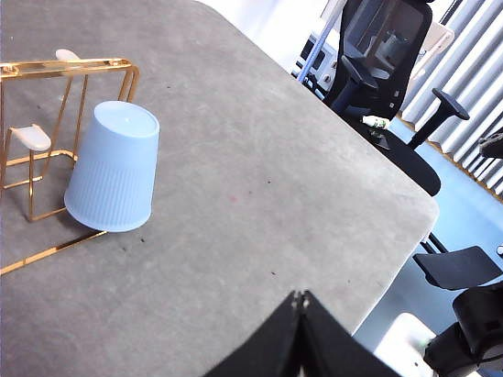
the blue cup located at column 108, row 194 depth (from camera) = 386 mm
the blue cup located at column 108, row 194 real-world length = 125 mm
